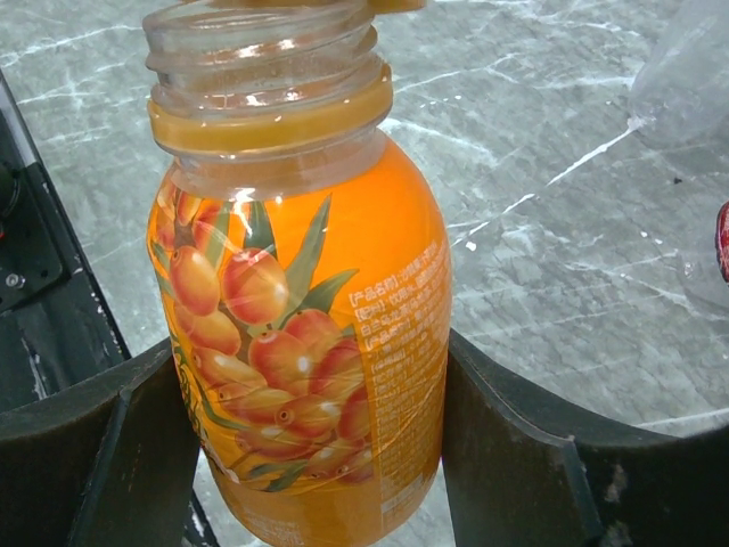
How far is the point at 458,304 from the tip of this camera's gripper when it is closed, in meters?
0.22

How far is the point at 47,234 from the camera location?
38.2 cm

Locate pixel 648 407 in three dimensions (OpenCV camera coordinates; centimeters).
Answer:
(18.4, 8.7, 32.7)

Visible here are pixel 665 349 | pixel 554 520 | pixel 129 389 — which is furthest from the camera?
pixel 665 349

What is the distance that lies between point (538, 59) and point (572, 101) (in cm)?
4.7

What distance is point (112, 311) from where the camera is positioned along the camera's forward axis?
37.0 cm

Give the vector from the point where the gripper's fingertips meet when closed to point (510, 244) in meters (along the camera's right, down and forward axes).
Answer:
(0.119, -0.039, 0.216)

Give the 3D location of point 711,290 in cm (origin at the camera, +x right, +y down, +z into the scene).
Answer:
(21.8, 1.0, 32.0)

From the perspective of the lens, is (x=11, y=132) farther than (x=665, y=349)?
Yes

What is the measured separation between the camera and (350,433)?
8.7 cm

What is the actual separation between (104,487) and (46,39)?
1.731 feet

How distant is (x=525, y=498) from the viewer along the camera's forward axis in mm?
73

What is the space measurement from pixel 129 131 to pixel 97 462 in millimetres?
407

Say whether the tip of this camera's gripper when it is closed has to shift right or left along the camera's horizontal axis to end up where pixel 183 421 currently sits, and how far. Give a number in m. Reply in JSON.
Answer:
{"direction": "left", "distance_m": 0.030}

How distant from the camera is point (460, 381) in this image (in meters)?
0.11

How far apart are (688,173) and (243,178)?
39.9cm

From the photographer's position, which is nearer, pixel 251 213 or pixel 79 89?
pixel 251 213

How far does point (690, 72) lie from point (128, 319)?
0.47 m

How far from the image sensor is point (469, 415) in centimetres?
10.3

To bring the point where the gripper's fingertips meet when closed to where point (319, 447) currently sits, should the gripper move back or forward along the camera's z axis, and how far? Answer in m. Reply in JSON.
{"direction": "back", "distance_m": 0.061}

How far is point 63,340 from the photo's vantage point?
1.192 ft

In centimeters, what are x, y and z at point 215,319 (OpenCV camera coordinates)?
(-2.3, 0.7, 7.5)

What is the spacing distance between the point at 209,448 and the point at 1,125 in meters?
0.46

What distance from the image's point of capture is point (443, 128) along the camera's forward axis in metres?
0.40

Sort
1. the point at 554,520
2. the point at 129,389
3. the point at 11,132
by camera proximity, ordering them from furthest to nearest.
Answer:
1. the point at 11,132
2. the point at 129,389
3. the point at 554,520

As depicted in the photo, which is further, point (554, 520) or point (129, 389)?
point (129, 389)

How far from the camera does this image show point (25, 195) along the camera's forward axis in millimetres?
394
